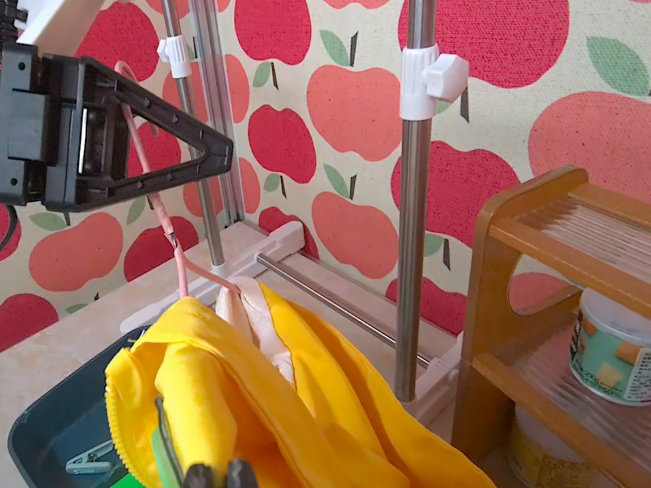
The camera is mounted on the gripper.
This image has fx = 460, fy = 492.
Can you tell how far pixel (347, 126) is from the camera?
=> 73.6 cm
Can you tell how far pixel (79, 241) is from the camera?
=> 78.0 cm
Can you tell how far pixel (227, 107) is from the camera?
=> 90.3 cm
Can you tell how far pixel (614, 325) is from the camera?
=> 41.0 cm
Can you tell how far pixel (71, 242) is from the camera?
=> 76.8 cm
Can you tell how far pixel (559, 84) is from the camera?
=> 53.3 cm
